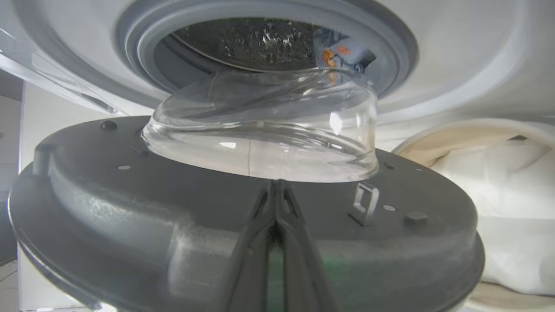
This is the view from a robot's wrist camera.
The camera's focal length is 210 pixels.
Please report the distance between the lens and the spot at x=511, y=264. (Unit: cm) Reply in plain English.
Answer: The depth of the spot at x=511, y=264 is 30.1 centimetres.
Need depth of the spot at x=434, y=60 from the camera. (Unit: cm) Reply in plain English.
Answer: Relative to the camera, the spot at x=434, y=60 sits at a depth of 16.7 centimetres.
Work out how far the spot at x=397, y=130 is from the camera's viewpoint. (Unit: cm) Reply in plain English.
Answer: Looking through the camera, the spot at x=397, y=130 is about 36.2 centimetres away.
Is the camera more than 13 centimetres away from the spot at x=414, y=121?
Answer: Yes.
